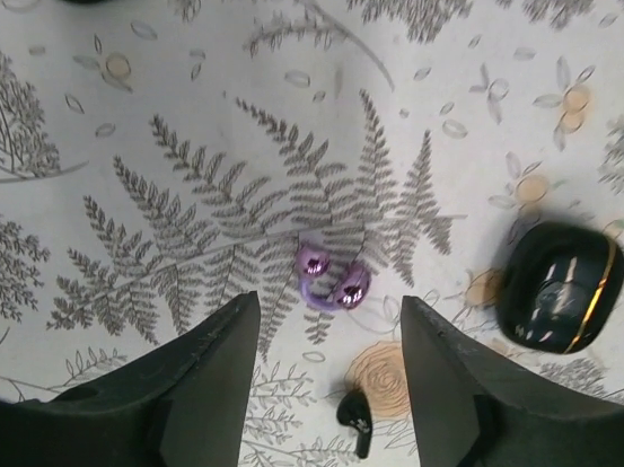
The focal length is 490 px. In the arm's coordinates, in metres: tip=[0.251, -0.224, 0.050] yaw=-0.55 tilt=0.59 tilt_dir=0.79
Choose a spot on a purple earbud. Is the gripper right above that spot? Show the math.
Purple earbud: at (351, 290)
Where the gripper would land: (314, 265)
Gap right in the picture ≈ 0.015 m
Gap up in the picture ≈ -0.011 m
Picture right, in the arm's axes = (cos(yaw), sin(yaw)) = (cos(-0.55), sin(-0.55)) = (0.853, -0.523)
Picture up, in the arm's axes = (-sin(yaw), cos(yaw)) = (0.523, 0.853)
Move = gap right * picture right + gap up * picture up = 0.015 * (0.853, -0.523) + (-0.011) * (0.523, 0.853) = (0.007, -0.017) m
Goal = tip + move = (0.251, -0.224) + (0.007, -0.017) = (0.258, -0.241) m
Length of the move = sqrt(0.007^2 + (-0.017)^2) = 0.018 m
Lined up (within 0.02 m)? 0.018 < 0.02, so yes
